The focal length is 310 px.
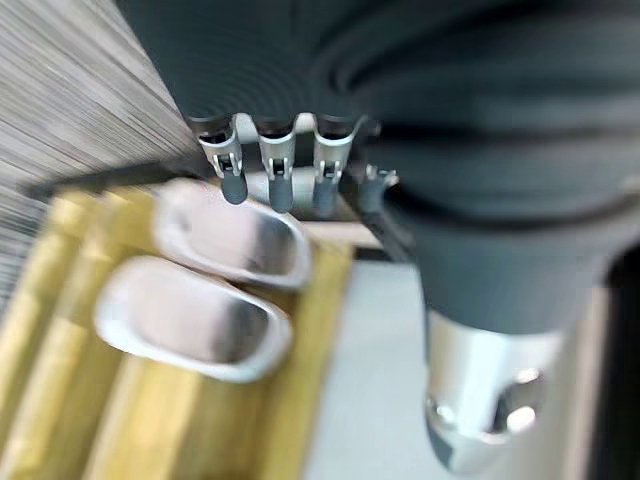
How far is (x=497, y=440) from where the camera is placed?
3.05 inches

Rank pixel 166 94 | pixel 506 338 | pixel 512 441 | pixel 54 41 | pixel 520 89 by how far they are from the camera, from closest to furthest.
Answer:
pixel 520 89 < pixel 506 338 < pixel 512 441 < pixel 54 41 < pixel 166 94

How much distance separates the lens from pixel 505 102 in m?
0.041

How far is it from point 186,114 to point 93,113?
28.01 inches

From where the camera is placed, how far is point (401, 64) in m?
0.046

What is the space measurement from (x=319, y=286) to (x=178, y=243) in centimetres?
19.0

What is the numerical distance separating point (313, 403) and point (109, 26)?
0.792m

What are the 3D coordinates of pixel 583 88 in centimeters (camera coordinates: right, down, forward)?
(3.2, -2.1, 3.8)

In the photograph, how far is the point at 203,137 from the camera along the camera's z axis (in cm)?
12.6

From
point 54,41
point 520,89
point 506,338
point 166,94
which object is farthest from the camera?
point 166,94

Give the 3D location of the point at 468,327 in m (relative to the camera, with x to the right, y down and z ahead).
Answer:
(0.028, 0.014, 0.063)

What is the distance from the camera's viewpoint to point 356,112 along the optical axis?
2.54 inches

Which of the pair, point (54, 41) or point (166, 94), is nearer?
point (54, 41)

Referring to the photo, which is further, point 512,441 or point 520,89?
point 512,441

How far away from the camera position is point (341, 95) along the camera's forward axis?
0.065 metres

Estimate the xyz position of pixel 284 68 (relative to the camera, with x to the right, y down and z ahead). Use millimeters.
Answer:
(-8, -37, 61)

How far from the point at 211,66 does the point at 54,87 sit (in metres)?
0.723

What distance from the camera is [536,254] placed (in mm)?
49

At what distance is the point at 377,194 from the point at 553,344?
88mm

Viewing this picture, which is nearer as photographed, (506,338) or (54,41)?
(506,338)

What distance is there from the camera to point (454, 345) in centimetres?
6.8

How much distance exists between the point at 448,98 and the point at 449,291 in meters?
0.034

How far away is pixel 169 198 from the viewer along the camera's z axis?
27.1 cm
